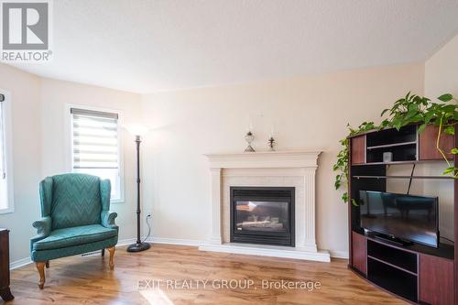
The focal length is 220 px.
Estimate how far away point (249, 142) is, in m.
3.197
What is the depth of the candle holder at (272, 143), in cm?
315.2
